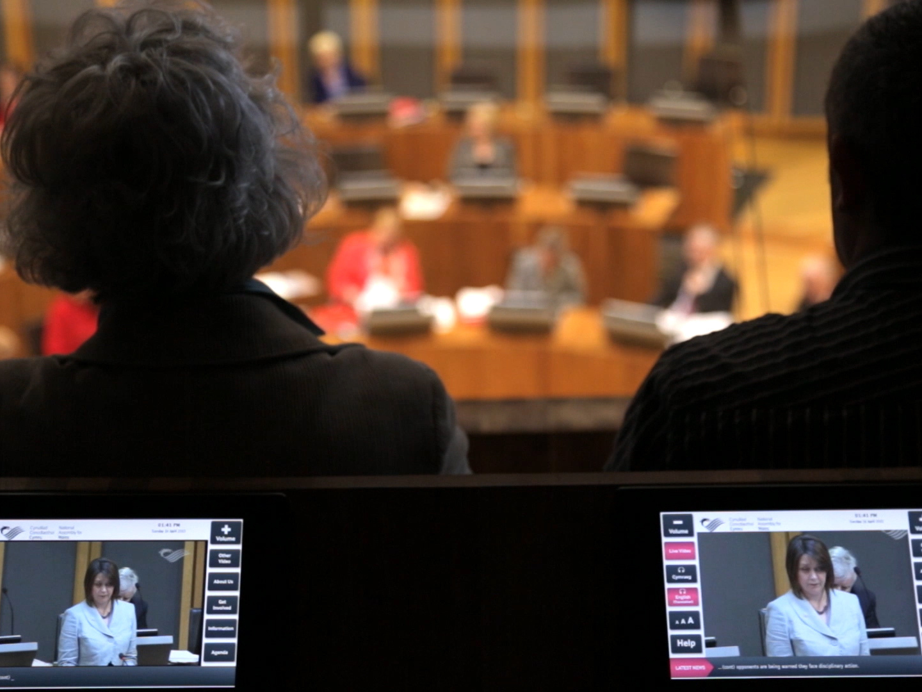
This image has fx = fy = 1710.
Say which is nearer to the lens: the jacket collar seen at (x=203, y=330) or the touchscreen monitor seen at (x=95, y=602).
The touchscreen monitor

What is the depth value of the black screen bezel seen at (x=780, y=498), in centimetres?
Around 124.0 cm

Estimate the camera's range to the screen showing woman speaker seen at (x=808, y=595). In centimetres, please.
Around 123.3 cm

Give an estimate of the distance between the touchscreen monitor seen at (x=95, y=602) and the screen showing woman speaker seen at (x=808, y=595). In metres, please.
Around 0.514 m

